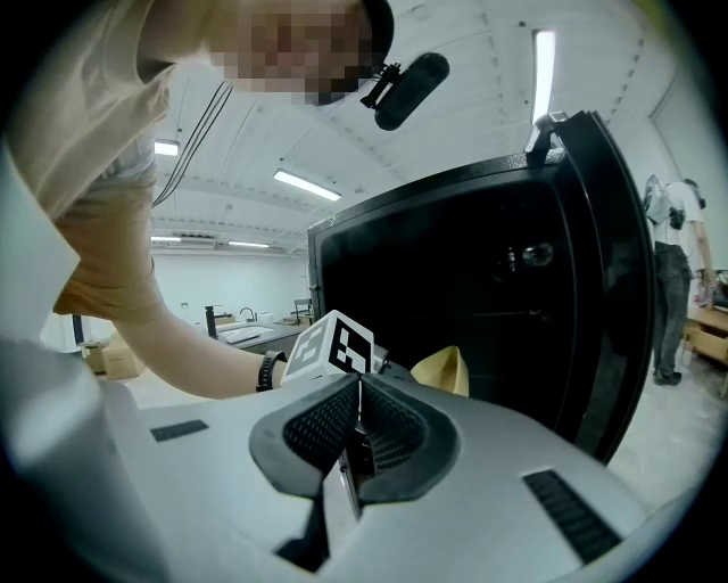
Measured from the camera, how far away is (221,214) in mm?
2890

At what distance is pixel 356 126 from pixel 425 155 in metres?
1.293

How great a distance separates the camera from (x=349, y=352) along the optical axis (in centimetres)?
14.0

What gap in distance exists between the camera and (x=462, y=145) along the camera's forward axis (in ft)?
6.533

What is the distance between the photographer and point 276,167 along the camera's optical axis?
2.130 metres

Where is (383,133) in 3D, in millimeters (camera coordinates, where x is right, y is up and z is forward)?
(267, 2010, 1808)

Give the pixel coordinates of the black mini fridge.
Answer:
[455, 285]

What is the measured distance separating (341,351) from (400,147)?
2.941 meters

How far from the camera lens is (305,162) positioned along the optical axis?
217.1cm

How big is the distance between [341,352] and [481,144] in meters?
3.459

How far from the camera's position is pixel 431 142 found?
200.1 cm

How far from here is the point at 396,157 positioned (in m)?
2.346

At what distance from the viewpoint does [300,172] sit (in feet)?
7.847

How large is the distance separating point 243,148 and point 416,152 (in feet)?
8.091

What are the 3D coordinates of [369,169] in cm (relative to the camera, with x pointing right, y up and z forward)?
(9.3, 199.5, 258.2)
